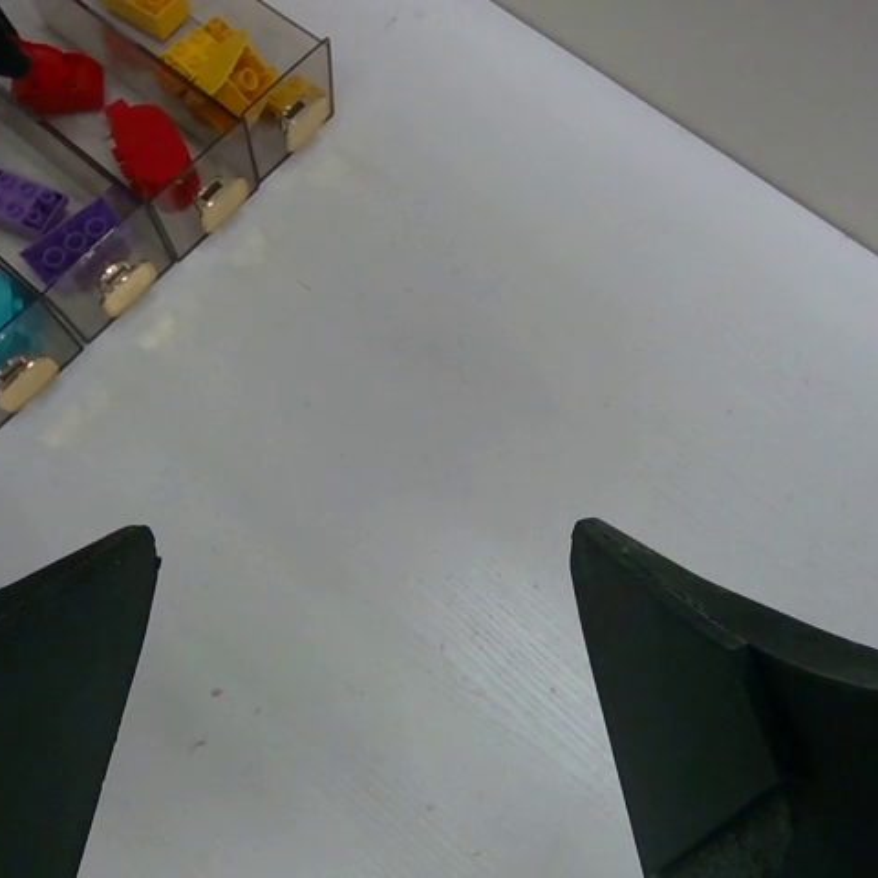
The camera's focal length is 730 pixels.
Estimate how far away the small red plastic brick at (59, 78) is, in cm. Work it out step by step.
Physical size ≈ 4.1 cm
Endpoints: (54, 114), (64, 52)
Apparent size = √((64 − 54)² + (114 − 52)²) = 63 px
Distance from the camera = focal length × physical size / apparent size = 730 × 4.1 / 63 = 47.5 cm
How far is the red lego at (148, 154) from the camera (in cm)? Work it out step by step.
Physical size ≈ 4.3 cm
Endpoints: (120, 169), (181, 139)
Apparent size = √((181 − 120)² + (169 − 139)²) = 68 px
Distance from the camera = focal length × physical size / apparent size = 730 × 4.3 / 68 = 46.2 cm
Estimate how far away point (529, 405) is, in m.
0.45
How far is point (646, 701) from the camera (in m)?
0.11
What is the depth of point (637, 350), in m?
0.46
